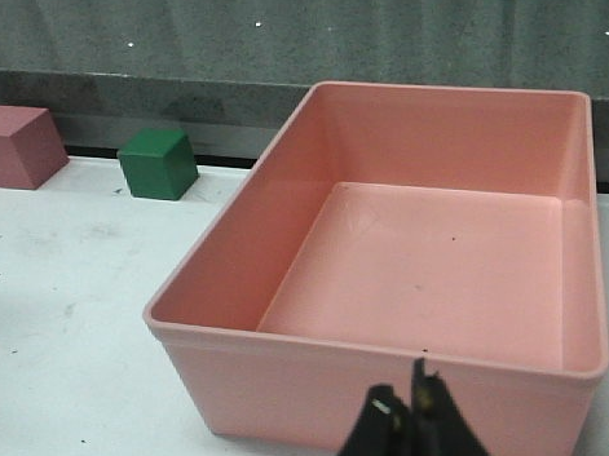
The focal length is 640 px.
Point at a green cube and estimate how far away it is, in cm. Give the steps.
Position in the image: (158, 162)
Edge pixels: (147, 129), (170, 199)
Apparent span = sqrt((170 - 147)^2 + (199 - 129)^2) = 74 px
Physical span ≈ 7.3 cm
Depth = focal length * physical span / apparent span = 640 * 7.3 / 74 = 63.1 cm
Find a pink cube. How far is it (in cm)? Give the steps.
Position in the image: (26, 150)
Edge pixels: (27, 107), (27, 189)
Apparent span = 189 - 107 = 82 px
Physical span ≈ 8.2 cm
Depth = focal length * physical span / apparent span = 640 * 8.2 / 82 = 64.0 cm
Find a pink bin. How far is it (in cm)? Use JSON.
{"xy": [410, 221], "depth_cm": 57.0}
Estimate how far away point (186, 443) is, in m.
0.40
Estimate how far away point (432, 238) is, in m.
0.55
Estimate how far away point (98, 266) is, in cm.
54.2
